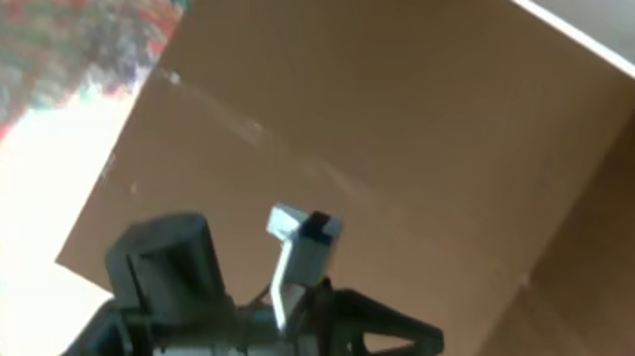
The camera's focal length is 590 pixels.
Kindly provide the distance between the brown board at pixel (x=337, y=86) and the surface at (x=313, y=129). A rough figure will do. Answer: 9 cm
hey which is further back, the surface at (x=493, y=42) or the surface at (x=93, y=108) Answer: the surface at (x=93, y=108)
Range to the brown board at pixel (x=337, y=86)? A rough figure will do. Answer: 104 cm
What's nearer the camera in this picture, the surface at (x=168, y=8) or the surface at (x=313, y=129)? Answer: the surface at (x=313, y=129)
